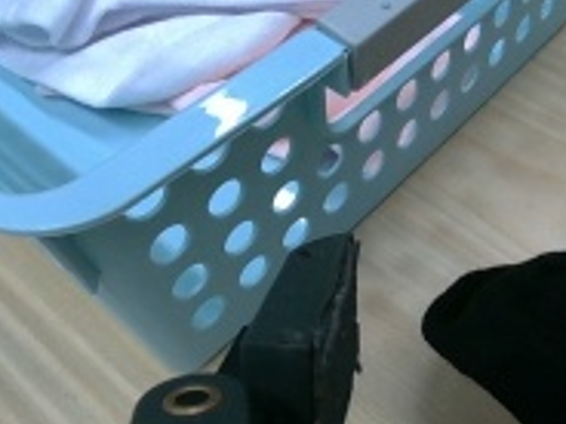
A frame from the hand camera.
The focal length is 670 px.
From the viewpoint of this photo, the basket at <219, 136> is 12.1 cm away.
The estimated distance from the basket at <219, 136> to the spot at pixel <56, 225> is 2.9 cm.
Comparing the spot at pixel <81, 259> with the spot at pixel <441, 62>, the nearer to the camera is the spot at pixel <81, 259>.
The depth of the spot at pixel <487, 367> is 15.8 cm.
